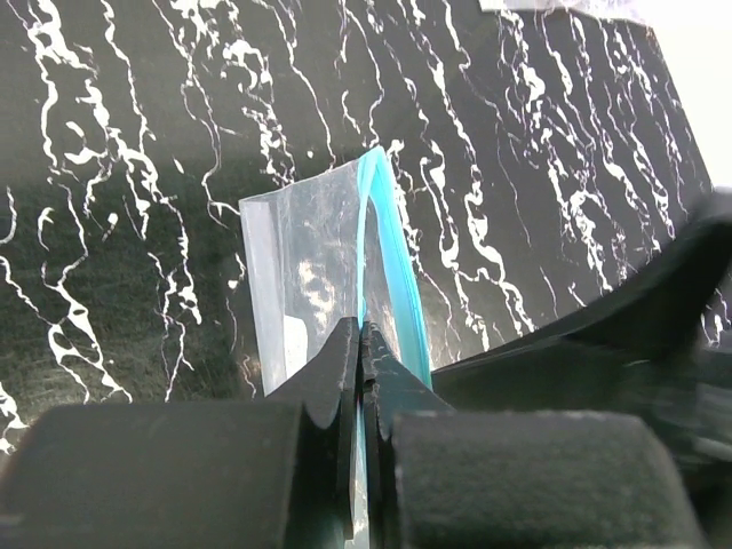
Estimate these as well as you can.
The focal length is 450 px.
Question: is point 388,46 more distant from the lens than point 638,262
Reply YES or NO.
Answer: NO

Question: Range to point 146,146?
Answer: 31.9 centimeters

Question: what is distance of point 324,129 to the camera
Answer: 37.7 centimeters

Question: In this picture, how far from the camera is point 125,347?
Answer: 28.8 centimeters

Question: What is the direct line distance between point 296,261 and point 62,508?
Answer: 31.2 centimeters

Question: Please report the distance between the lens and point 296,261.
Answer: 33.9 centimeters

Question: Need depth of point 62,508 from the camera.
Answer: 2.9 centimeters

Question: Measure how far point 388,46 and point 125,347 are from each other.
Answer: 34.7 centimeters

